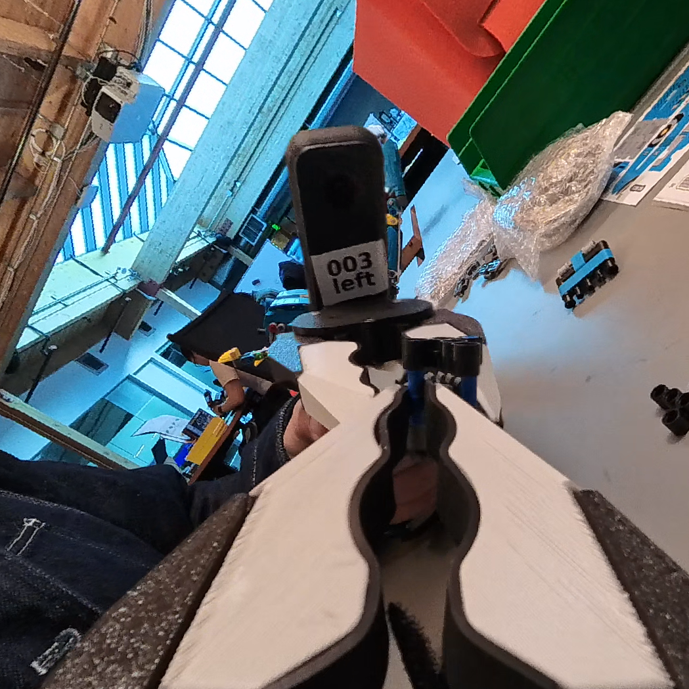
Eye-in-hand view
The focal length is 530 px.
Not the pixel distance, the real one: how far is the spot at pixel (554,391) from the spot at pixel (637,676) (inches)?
~9.8 inches.
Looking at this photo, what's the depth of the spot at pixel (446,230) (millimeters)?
~945 millimeters.
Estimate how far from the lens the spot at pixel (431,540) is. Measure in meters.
~0.294 meters.
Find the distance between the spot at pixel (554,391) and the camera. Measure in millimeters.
~287 millimeters.
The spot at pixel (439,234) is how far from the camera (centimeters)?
~97.7 centimeters.
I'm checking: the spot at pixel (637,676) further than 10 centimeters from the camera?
Nope.
